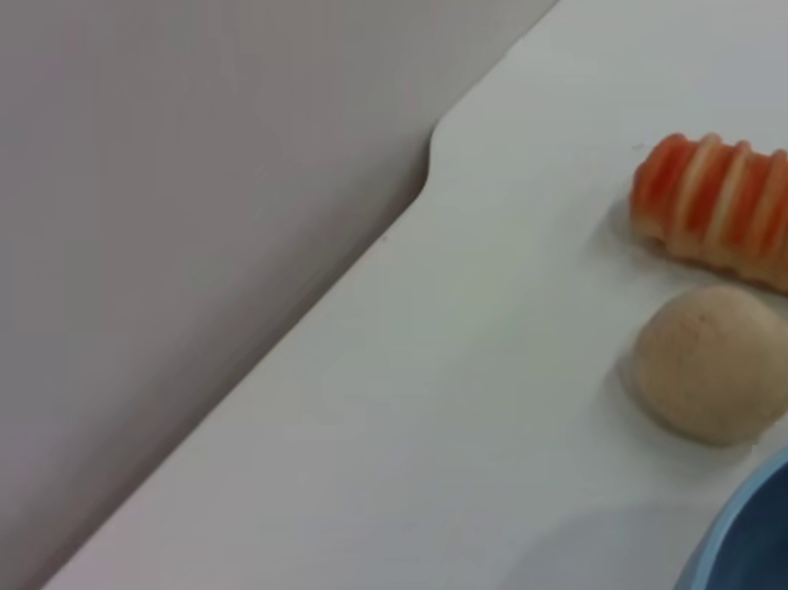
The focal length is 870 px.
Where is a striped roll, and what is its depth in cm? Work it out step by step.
Position in the image: (771, 221)
Edge pixels: (753, 281), (783, 151)
Span in pixels = √((783 − 753)² + (281 − 151)²) = 133 px
Real span ≈ 5.8 cm
Depth = focal length × real span / span in pixels = 870 × 5.8 / 133 = 37.9 cm
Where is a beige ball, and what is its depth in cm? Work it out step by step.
Position in the image: (721, 361)
Edge pixels: (655, 312), (779, 417)
Span in pixels = √((779 − 655)² + (417 − 312)²) = 162 px
Real span ≈ 5.8 cm
Depth = focal length × real span / span in pixels = 870 × 5.8 / 162 = 31.1 cm
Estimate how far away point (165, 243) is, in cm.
33.9
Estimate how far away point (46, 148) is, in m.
0.275
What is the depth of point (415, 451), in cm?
34.7
